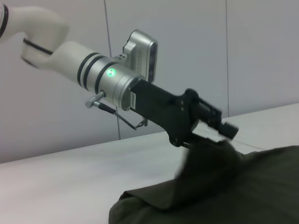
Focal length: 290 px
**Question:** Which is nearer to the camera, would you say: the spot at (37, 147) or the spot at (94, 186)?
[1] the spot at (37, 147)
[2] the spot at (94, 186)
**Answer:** [2] the spot at (94, 186)

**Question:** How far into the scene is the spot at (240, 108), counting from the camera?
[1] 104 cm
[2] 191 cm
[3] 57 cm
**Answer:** [1] 104 cm

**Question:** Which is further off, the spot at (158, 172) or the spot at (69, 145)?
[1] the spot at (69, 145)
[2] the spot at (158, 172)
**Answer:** [1] the spot at (69, 145)

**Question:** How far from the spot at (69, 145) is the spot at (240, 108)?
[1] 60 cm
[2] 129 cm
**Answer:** [1] 60 cm

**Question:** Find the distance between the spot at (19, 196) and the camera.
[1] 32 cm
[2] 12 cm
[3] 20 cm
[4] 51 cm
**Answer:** [4] 51 cm

